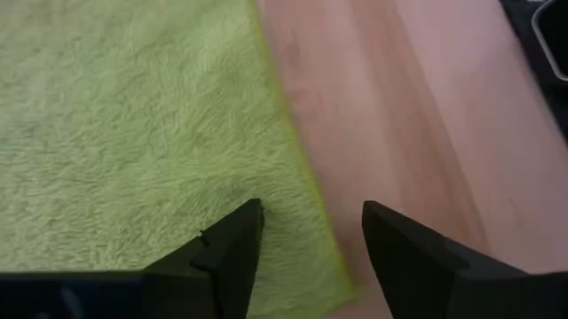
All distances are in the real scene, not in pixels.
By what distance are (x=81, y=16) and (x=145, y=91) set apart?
0.04 meters

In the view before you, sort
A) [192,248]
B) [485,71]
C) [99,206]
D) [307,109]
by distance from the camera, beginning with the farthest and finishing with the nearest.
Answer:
[485,71] → [307,109] → [99,206] → [192,248]

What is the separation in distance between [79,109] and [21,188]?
0.03 m

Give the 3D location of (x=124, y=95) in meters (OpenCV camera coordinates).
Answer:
(-0.062, -0.026, 0.109)

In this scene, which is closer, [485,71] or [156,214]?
[156,214]

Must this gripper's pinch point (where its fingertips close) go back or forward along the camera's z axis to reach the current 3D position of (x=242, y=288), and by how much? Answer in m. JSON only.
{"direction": "back", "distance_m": 0.030}

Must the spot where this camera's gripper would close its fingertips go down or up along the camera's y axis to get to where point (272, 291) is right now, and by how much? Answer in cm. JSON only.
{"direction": "down", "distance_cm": 2.6}

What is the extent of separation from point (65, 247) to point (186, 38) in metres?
0.09

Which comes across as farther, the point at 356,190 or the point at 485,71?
the point at 485,71

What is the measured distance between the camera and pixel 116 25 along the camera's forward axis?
0.12 metres

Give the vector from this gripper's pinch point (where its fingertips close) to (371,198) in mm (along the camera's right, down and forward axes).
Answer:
(23, -5, 4)

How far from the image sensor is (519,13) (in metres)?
0.15

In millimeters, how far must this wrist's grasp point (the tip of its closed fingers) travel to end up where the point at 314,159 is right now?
21

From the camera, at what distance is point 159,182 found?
0.336 ft

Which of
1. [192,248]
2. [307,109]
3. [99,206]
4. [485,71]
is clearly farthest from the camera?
[485,71]

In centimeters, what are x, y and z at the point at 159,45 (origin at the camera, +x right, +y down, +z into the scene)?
(-5.2, -4.8, 11.7)

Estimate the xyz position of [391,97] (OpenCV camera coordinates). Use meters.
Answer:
(0.047, -0.029, 0.128)

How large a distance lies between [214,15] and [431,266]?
0.12m

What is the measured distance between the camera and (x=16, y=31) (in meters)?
0.11

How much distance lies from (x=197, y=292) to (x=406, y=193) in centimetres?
9.3

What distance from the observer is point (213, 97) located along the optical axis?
11.5 centimetres

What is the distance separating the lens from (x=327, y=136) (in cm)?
11.8

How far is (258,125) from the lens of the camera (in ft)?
0.38

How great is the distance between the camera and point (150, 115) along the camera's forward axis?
0.11 metres

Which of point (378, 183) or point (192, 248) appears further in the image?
point (378, 183)

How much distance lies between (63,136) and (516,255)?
0.18 metres

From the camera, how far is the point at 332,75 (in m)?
0.13
